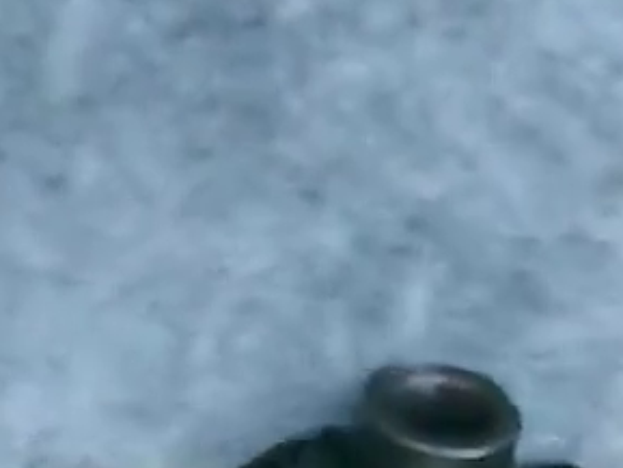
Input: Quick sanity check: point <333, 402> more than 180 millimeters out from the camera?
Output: No.
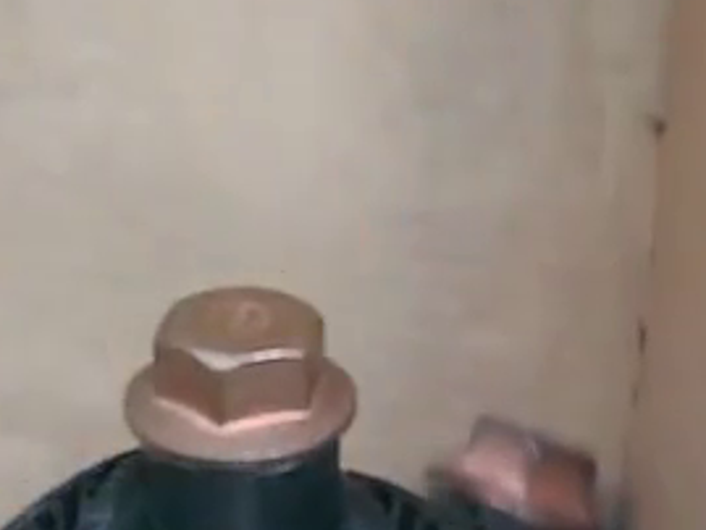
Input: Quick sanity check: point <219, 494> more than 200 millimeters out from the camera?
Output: No.
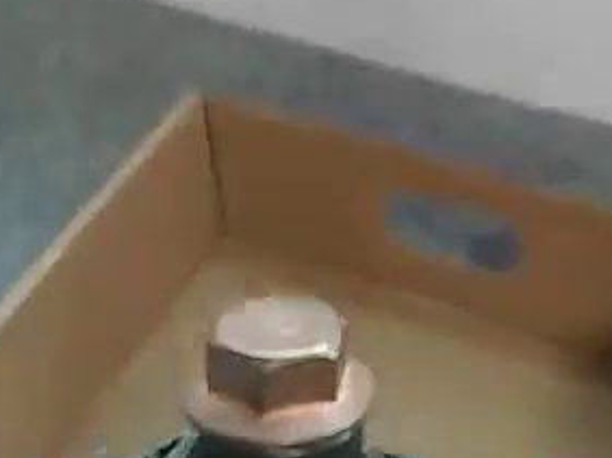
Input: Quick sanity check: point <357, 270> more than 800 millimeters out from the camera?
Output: No.
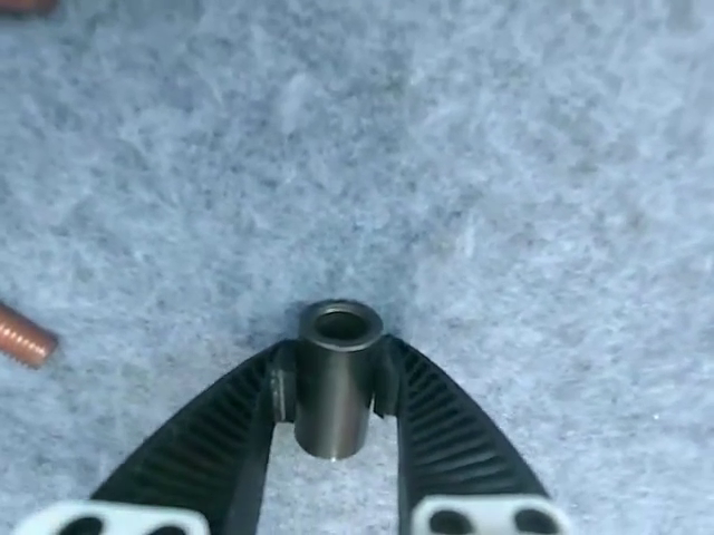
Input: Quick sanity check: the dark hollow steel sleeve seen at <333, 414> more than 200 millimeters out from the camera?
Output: No.
